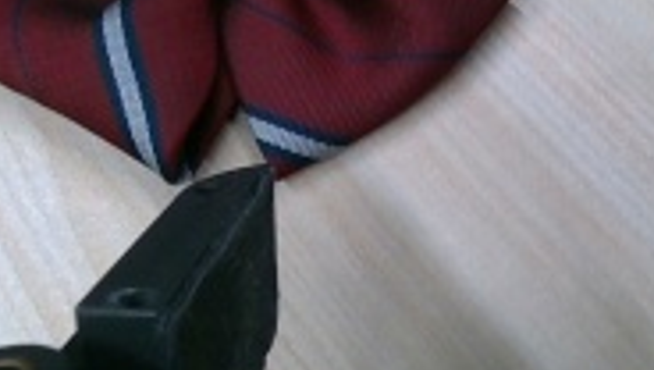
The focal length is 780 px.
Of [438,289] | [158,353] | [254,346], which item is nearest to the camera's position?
[158,353]

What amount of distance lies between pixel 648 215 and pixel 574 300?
20 mm

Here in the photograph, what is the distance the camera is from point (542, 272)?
5.17 inches

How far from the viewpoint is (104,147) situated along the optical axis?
154 mm

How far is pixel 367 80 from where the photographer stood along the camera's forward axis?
14.2 centimetres

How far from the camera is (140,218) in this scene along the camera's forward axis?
0.148 meters

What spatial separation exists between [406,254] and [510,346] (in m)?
0.024

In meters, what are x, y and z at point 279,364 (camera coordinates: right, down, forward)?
(-0.008, 0.031, 0.136)

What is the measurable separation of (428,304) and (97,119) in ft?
0.220

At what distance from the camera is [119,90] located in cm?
14.2

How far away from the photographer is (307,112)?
142 mm

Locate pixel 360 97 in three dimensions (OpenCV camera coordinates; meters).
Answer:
(0.007, -0.016, 0.142)

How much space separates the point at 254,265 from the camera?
3.56 inches

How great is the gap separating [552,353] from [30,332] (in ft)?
0.300

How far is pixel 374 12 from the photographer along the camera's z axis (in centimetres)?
14.2

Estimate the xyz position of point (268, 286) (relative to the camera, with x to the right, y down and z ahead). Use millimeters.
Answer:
(-7, 12, 96)

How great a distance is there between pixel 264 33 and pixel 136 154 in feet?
0.103

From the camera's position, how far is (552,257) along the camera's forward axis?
132 millimetres

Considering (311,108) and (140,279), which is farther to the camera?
(311,108)

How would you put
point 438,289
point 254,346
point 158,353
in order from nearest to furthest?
point 158,353 → point 254,346 → point 438,289

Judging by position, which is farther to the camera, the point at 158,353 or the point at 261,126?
the point at 261,126

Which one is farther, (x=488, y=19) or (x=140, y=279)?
(x=488, y=19)

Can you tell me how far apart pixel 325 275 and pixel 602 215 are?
5.0 centimetres
